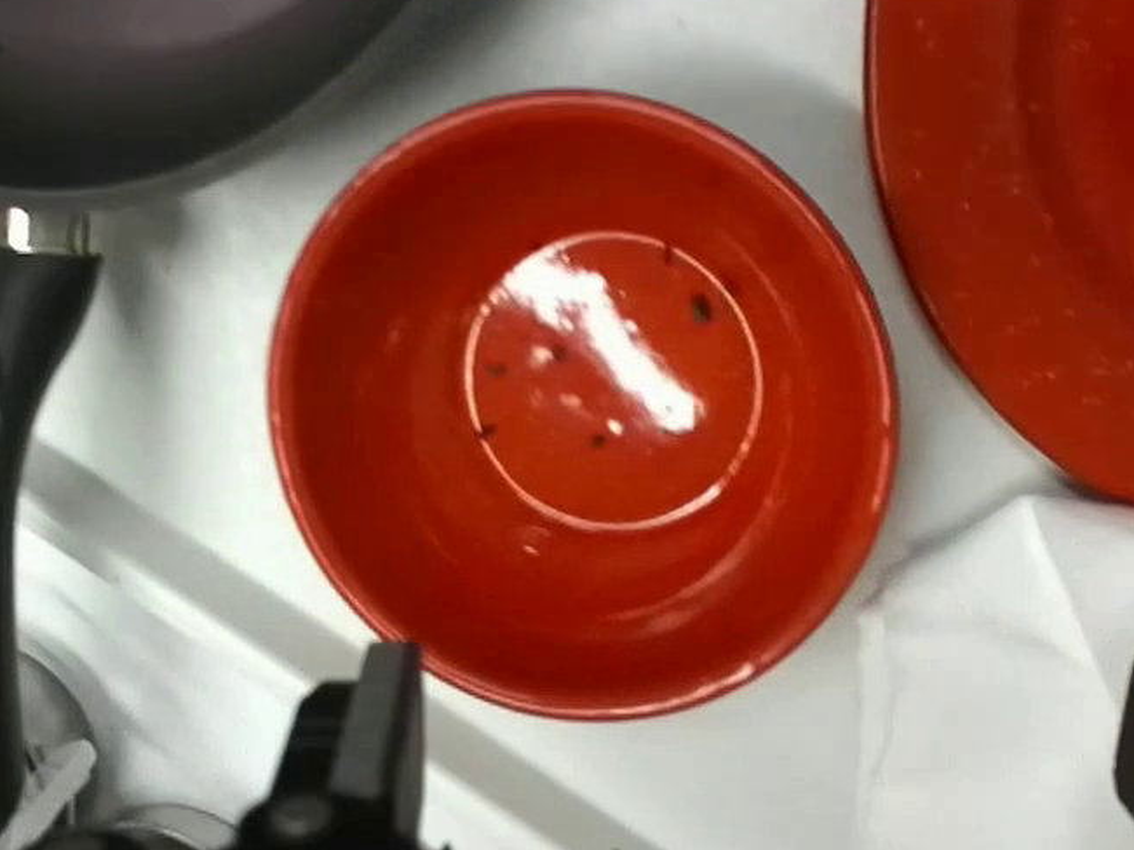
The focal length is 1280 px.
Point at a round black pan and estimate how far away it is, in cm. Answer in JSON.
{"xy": [27, 60], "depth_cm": 39.1}
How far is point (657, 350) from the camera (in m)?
0.362
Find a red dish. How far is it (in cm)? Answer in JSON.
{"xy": [584, 382], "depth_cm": 37.2}
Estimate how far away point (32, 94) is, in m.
0.387
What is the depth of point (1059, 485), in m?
0.342
